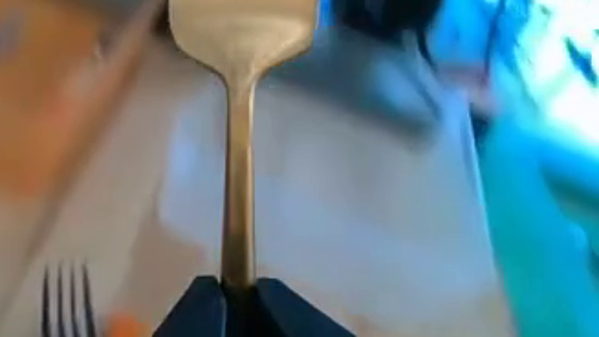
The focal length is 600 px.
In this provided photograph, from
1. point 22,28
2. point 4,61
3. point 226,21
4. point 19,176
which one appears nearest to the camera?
point 226,21

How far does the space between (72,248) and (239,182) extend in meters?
0.23

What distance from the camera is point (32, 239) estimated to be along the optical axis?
0.974 ft

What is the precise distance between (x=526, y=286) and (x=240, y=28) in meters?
0.40

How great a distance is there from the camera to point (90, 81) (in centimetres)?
32.1

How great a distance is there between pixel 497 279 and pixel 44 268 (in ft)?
1.04

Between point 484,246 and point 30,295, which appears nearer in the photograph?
point 30,295

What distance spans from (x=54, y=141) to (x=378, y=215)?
0.24 metres

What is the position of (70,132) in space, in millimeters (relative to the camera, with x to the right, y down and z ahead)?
(-132, -21, 330)

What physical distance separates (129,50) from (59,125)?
0.11 m

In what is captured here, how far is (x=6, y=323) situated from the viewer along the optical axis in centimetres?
25.4

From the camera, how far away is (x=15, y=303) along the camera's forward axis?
263 millimetres

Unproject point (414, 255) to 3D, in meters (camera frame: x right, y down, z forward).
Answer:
(0.078, 0.061, 0.434)

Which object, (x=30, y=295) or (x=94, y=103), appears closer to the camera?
(x=30, y=295)

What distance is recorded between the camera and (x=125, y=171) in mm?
372

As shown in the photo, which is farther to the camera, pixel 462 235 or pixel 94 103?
pixel 462 235

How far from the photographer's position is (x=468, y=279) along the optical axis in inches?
17.30

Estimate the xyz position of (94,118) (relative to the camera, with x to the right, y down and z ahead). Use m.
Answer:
(-0.137, -0.034, 0.386)

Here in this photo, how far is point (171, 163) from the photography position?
0.40m

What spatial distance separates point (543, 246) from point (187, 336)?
475 millimetres

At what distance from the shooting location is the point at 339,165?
0.49 metres

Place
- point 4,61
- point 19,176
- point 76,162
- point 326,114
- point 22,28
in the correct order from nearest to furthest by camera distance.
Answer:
1. point 19,176
2. point 76,162
3. point 4,61
4. point 22,28
5. point 326,114

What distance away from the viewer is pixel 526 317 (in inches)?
16.89
